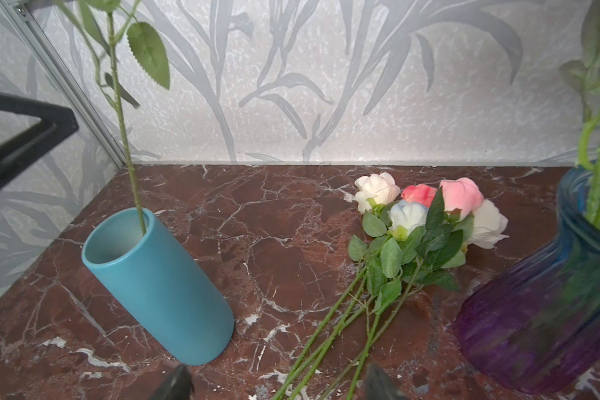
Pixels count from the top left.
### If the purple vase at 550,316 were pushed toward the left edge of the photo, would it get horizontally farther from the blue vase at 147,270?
No

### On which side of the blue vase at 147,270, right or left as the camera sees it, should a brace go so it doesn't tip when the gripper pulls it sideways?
Right

